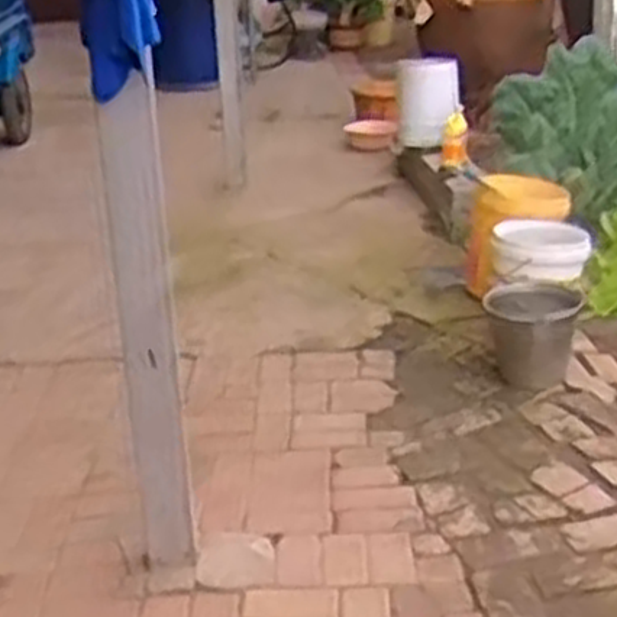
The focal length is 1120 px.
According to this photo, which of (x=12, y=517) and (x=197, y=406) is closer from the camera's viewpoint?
(x=12, y=517)

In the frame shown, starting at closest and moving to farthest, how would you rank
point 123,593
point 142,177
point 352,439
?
point 142,177
point 123,593
point 352,439

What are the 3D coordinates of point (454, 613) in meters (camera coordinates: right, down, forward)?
(0.262, 0.548, 1.998)

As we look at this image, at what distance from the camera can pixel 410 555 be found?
2.159 meters

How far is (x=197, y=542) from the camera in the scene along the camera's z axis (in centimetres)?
216.1

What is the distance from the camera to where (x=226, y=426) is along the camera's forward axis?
103.04 inches

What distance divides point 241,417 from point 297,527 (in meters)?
0.452

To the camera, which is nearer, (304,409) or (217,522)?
(217,522)

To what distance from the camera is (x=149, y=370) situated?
196.2 centimetres

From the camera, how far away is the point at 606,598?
201.9 cm

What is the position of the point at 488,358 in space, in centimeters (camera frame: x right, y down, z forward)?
(46.3, 12.9, 285.9)

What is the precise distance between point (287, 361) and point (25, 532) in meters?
0.840

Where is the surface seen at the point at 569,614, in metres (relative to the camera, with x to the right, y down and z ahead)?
(0.471, 0.552, 1.991)

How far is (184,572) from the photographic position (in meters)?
2.120

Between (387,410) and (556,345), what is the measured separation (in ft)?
1.572

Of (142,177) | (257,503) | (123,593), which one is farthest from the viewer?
(257,503)

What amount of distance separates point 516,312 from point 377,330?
406 millimetres

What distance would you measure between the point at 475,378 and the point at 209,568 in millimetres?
923

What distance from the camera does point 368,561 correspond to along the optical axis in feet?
7.035

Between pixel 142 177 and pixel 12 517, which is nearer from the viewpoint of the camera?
pixel 142 177

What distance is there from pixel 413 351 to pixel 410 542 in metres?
0.766

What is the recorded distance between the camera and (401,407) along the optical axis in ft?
8.538

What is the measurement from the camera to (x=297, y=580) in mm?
2099
